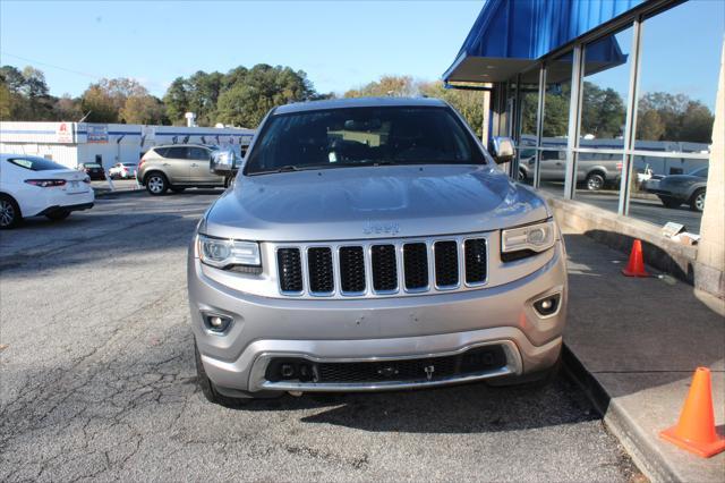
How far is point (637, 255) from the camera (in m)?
6.188
